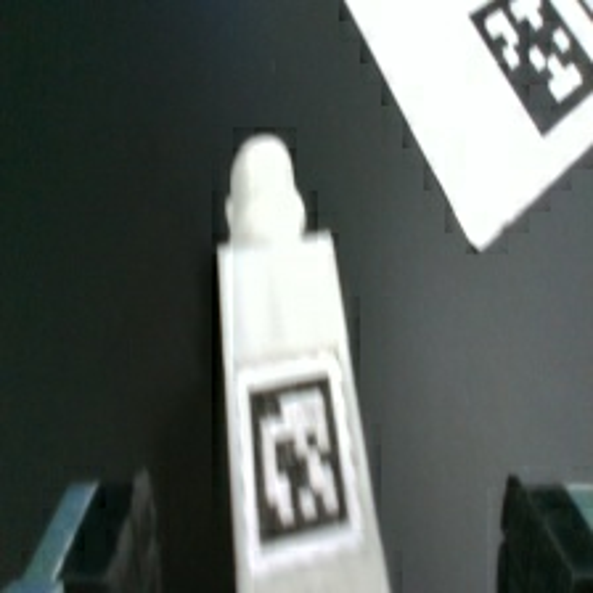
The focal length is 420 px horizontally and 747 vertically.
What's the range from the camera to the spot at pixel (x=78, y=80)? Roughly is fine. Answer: approximately 16 cm
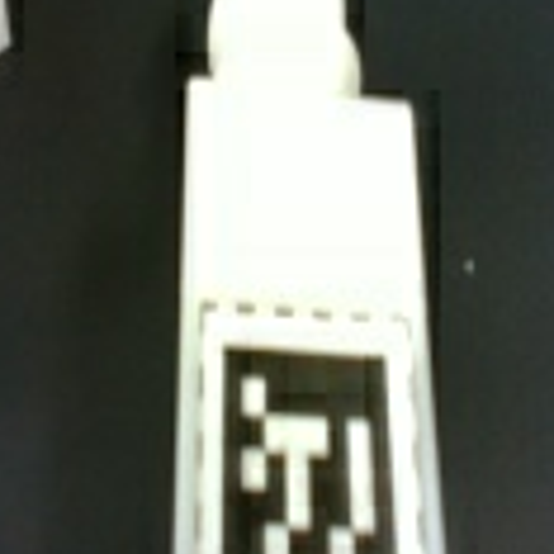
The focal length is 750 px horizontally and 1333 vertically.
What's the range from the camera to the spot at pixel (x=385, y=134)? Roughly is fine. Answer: approximately 10 cm
